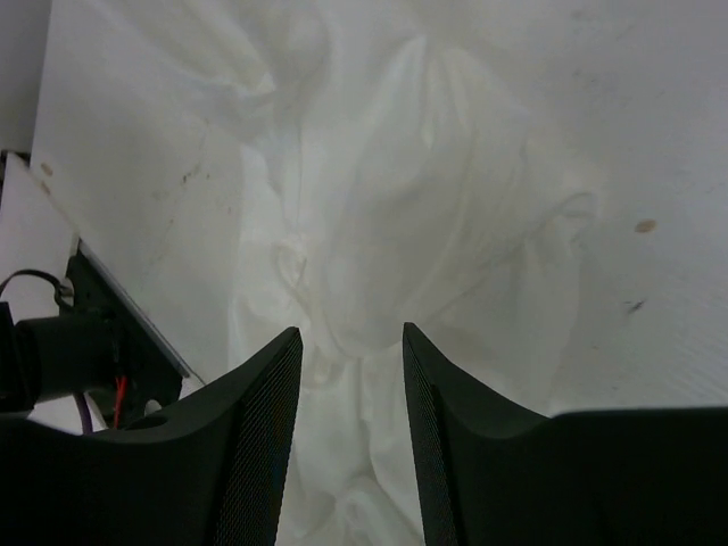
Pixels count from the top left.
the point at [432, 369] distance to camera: 103 mm.
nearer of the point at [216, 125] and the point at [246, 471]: The point at [246, 471].
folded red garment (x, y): No folded red garment visible.
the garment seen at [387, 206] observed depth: 208 mm.
